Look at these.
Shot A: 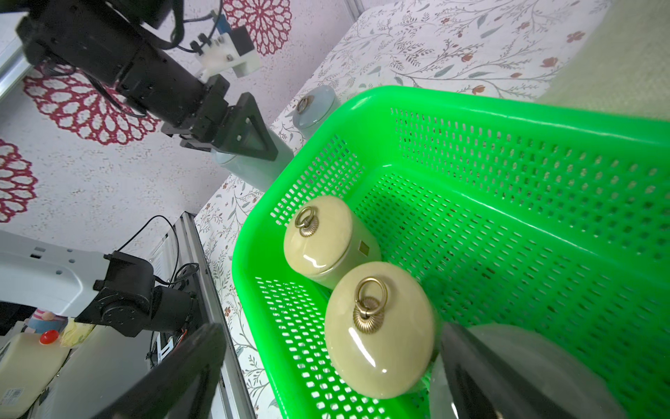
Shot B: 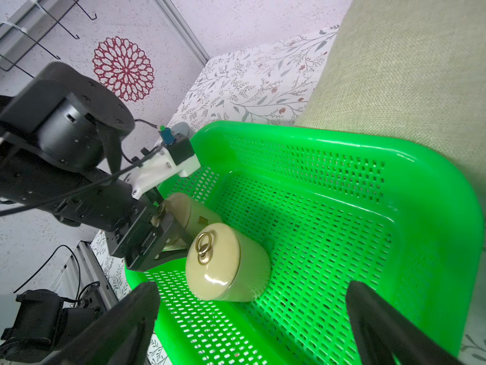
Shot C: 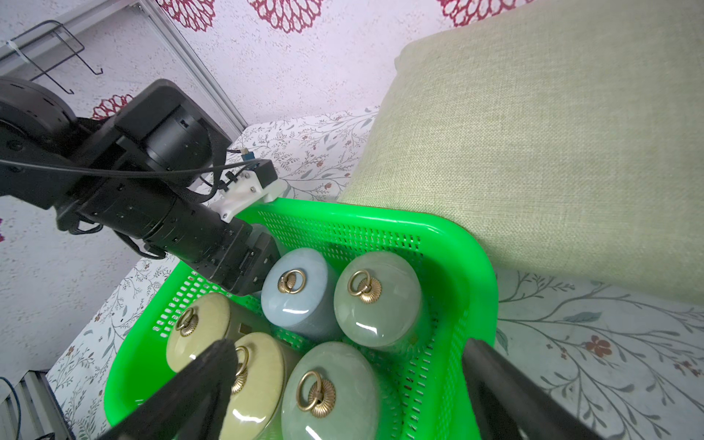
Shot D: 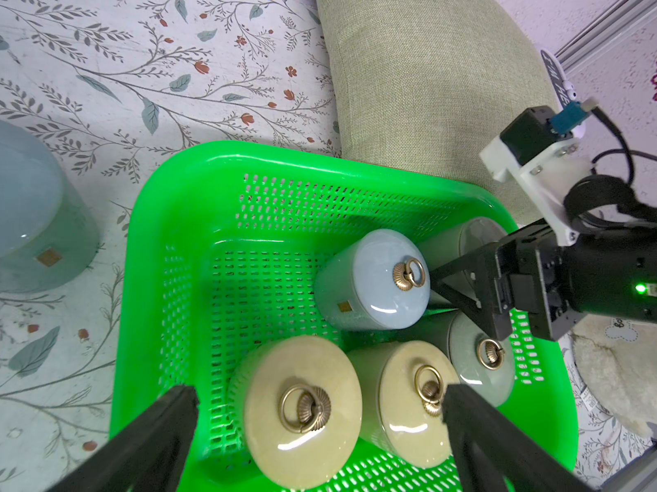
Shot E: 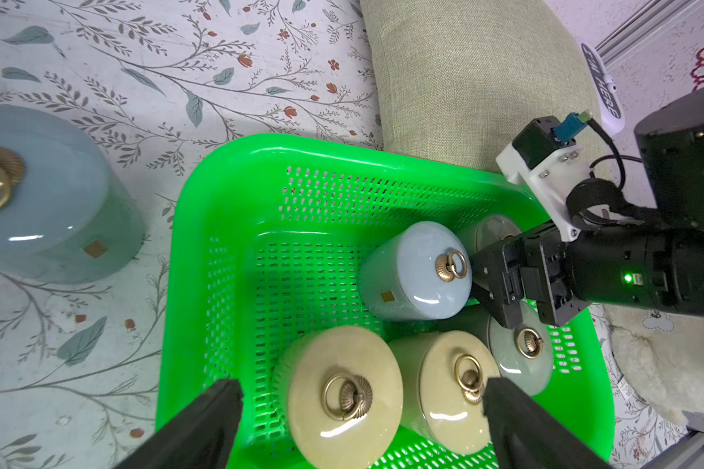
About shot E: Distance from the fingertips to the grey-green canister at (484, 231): 221 millimetres.
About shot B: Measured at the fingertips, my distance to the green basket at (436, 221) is 162 millimetres.
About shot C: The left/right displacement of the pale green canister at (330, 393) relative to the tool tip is 14 millimetres left.
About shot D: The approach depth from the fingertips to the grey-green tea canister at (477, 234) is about 167 millimetres.
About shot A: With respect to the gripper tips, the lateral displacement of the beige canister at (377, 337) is 28 millimetres right.
